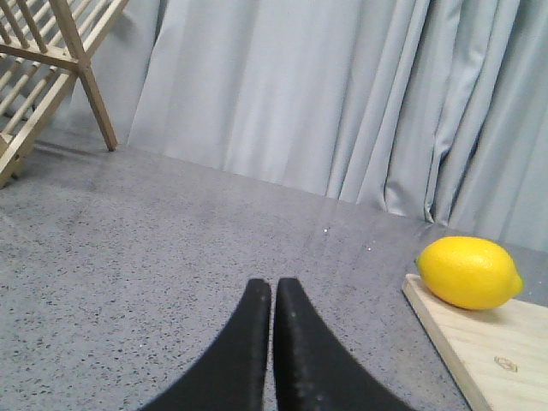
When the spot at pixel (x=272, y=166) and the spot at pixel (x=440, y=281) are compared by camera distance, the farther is the spot at pixel (x=272, y=166).
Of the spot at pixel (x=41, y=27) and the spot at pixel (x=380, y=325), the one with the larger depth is the spot at pixel (x=41, y=27).
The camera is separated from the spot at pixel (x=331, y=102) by 75.2 centimeters.
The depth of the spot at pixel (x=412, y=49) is 71.0 centimeters.
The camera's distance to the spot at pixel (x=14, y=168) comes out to 47.0 centimeters.
